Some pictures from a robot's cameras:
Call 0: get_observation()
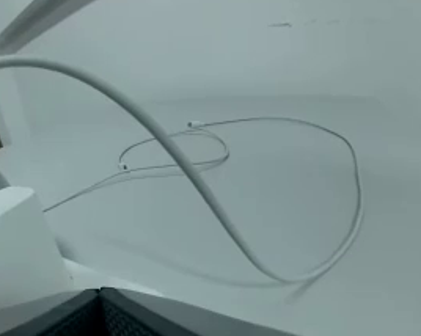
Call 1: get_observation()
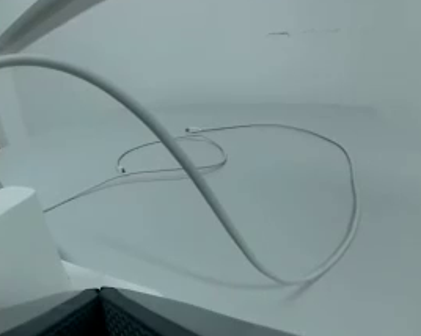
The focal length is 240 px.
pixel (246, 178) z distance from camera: 32 cm
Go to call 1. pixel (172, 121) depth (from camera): 65 cm
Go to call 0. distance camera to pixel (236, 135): 45 cm
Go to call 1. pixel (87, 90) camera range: 131 cm
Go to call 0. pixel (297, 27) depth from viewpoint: 80 cm
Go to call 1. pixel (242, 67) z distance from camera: 94 cm
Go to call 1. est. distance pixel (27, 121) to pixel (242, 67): 204 cm
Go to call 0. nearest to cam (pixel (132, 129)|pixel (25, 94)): pixel (132, 129)
